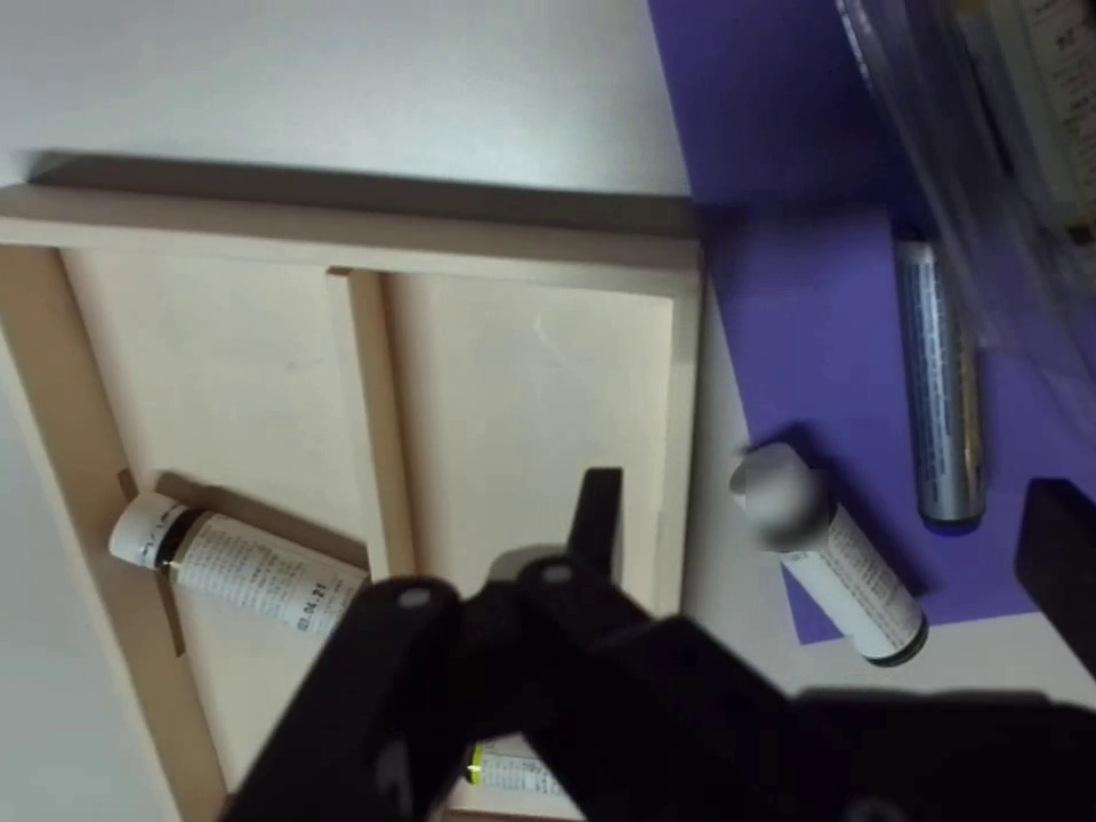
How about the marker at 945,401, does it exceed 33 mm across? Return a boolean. False
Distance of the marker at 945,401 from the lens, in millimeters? Somewhere near 222 mm.
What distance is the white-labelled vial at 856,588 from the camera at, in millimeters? About 241 mm.
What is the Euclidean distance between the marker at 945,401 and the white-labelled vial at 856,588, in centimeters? Estimated: 6.0 cm.
